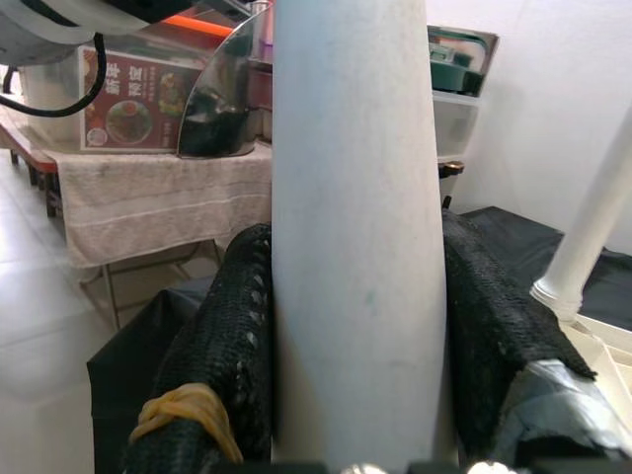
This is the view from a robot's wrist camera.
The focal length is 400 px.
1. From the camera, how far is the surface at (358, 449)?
6.2 centimetres.
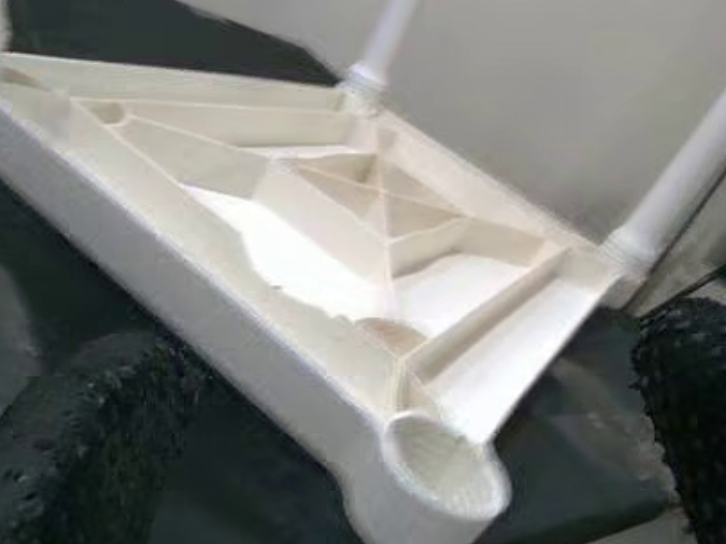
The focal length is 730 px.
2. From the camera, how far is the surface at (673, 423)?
8.8 centimetres.
